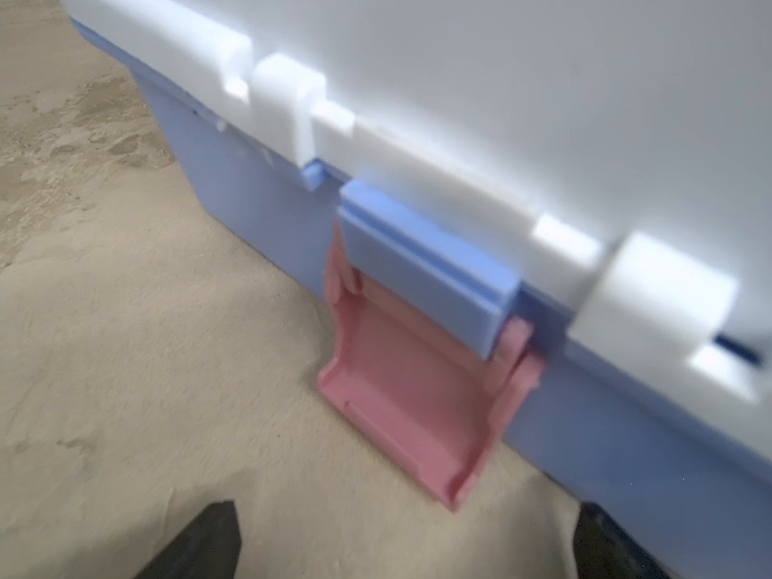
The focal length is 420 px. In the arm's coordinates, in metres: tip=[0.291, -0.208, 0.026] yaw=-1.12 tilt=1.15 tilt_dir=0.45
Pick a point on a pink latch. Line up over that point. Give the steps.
Pink latch: at (409, 400)
Going straight down, the gripper lands at: (399, 542)
Error right in the image ≈ 0.003 m
Error up in the image ≈ 0.024 m
Image right, in the arm's axes = (cos(yaw), sin(yaw)) = (cos(-1.12), sin(-1.12)) = (0.436, -0.900)
Image up, in the arm's axes = (-sin(yaw), cos(yaw)) = (0.900, 0.436)
Move = error right × image right + error up × image up = 0.003 × (0.436, -0.900) + 0.024 × (0.900, 0.436) = (0.023, 0.008) m
Target = tip + move = (0.291, -0.208) + (0.023, 0.008) = (0.314, -0.200) m
Distance to move = √(0.023² + 0.008²) = 0.024 m
Lined up to begin with (within 0.02 m)? 0.024 ≥ 0.02, so no
